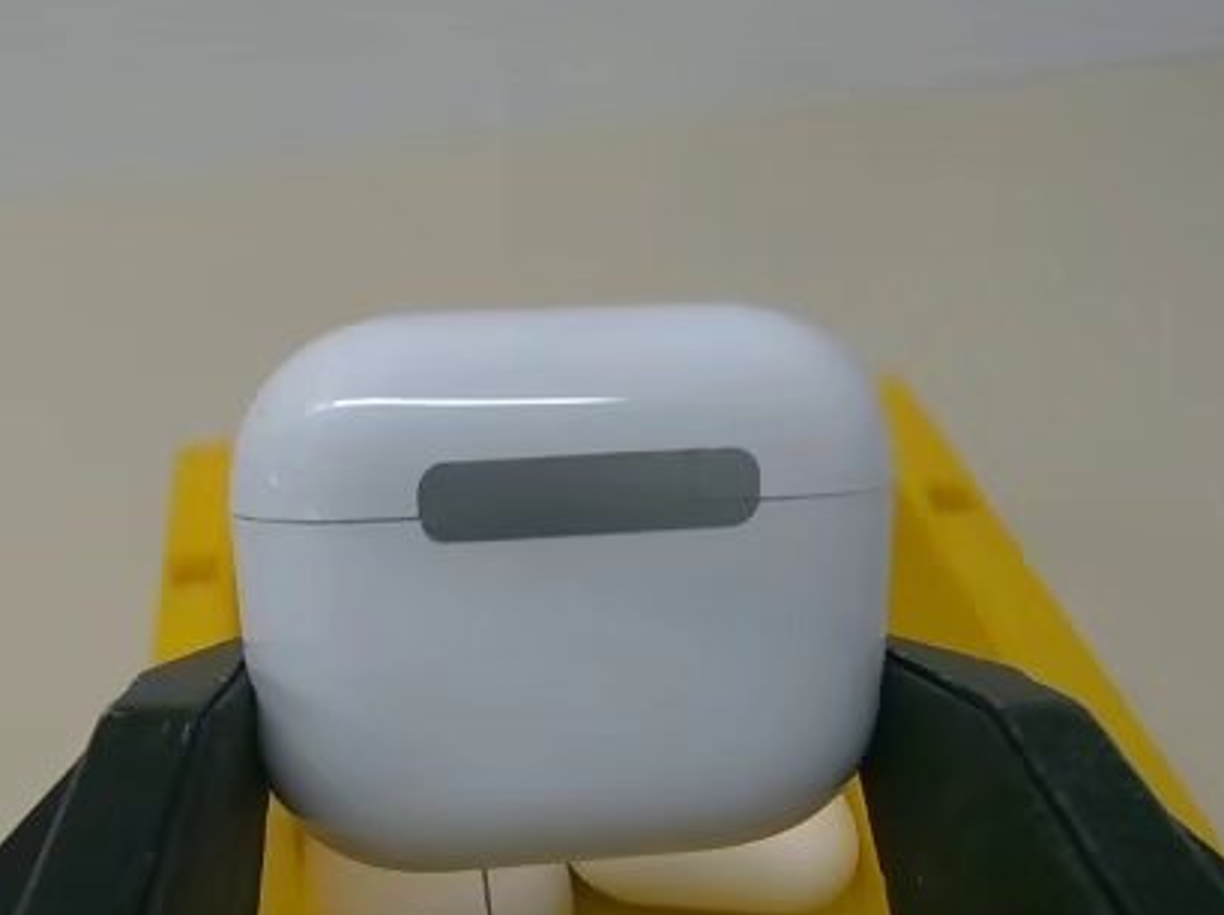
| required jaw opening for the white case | 47 millimetres |
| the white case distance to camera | 83 millimetres |
